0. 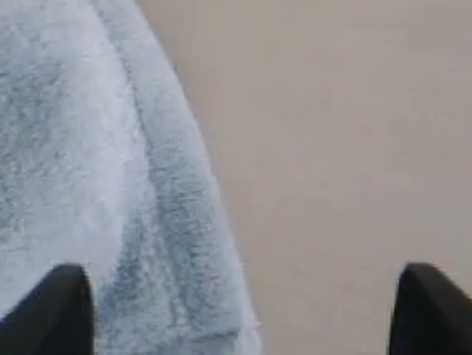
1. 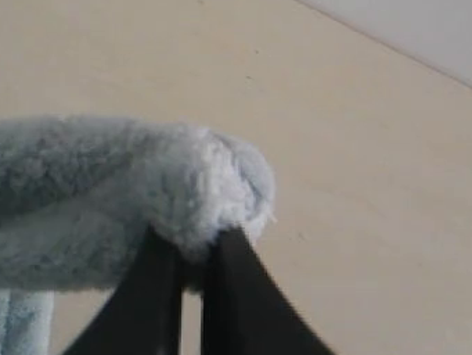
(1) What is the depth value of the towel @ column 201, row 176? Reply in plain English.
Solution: The towel @ column 201, row 176 lies at roughly 11.8 centimeters from the camera.
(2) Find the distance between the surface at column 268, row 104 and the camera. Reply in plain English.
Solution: Measured from the camera, the surface at column 268, row 104 is 36.8 centimeters away.
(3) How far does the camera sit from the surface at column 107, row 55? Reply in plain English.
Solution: Looking through the camera, the surface at column 107, row 55 is about 32.3 centimeters away.
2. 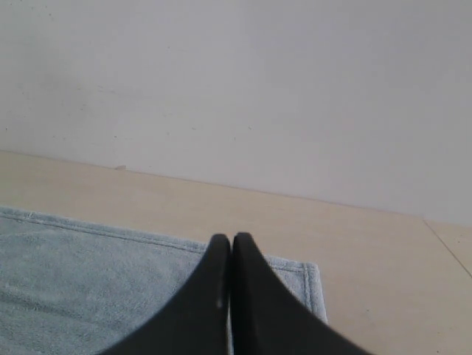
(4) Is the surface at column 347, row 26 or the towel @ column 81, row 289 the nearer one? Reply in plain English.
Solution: Between the surface at column 347, row 26 and the towel @ column 81, row 289, the lens is nearest to the towel @ column 81, row 289.
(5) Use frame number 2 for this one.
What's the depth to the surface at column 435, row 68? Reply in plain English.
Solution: Relative to the camera, the surface at column 435, row 68 sits at a depth of 59.5 centimeters.
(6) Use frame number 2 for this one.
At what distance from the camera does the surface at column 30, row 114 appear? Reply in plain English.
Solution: As far as I can tell, the surface at column 30, row 114 is 68.9 centimeters from the camera.
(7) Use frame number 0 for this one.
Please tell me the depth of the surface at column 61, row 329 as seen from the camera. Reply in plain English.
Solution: The surface at column 61, row 329 sits 10.1 centimeters from the camera.
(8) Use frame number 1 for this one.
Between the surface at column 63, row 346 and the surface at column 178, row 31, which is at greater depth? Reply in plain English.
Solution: Of the two, the surface at column 63, row 346 and the surface at column 178, row 31, the farther is the surface at column 178, row 31.
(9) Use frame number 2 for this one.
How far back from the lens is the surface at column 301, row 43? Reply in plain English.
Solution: The picture puts the surface at column 301, row 43 at a depth of 59.6 centimeters.
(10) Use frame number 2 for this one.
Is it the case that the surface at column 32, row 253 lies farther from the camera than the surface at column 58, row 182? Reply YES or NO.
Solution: NO
